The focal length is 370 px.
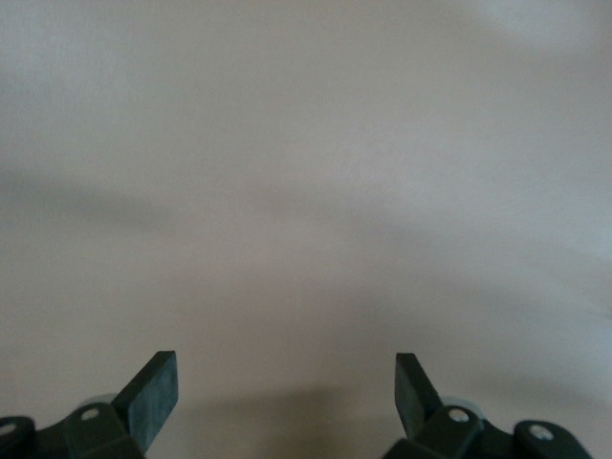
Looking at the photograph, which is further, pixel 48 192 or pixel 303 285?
pixel 303 285

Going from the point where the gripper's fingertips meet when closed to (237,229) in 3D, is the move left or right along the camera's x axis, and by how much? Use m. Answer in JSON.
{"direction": "left", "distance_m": 0.060}

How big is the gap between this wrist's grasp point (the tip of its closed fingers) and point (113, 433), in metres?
0.079

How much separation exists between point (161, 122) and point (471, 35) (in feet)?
1.034

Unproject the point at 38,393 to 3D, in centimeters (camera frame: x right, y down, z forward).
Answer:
(-26.6, 15.8, 36.2)

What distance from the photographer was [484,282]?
0.458 m

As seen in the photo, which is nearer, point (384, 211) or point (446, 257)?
point (384, 211)

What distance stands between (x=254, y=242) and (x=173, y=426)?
0.228 meters

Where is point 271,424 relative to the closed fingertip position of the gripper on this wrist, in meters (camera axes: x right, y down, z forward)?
(-0.035, 0.164, 0.274)

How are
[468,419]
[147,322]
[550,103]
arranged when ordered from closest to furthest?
[468,419]
[147,322]
[550,103]

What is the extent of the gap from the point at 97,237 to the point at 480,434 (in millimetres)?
342

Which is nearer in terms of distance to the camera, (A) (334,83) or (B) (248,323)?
(A) (334,83)

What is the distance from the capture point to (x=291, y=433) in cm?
44.9

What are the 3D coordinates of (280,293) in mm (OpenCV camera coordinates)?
(-30, 63, 396)

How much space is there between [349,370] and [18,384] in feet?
1.120

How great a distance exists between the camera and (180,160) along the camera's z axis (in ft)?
1.105

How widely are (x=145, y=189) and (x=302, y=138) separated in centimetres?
15.3

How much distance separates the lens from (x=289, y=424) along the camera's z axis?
444 millimetres

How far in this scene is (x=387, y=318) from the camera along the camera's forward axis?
0.437 metres

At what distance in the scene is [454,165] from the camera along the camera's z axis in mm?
405

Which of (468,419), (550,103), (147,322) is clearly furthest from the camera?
(550,103)

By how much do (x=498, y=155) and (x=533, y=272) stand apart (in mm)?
166

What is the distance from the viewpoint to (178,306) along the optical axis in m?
0.373

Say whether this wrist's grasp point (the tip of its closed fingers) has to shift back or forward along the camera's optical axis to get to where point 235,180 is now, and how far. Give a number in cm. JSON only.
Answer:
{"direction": "forward", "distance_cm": 18.9}

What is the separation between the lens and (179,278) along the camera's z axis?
366 millimetres

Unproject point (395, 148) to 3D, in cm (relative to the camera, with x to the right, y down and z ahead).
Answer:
(8.9, -8.8, 38.3)

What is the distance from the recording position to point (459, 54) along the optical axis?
1.223 feet
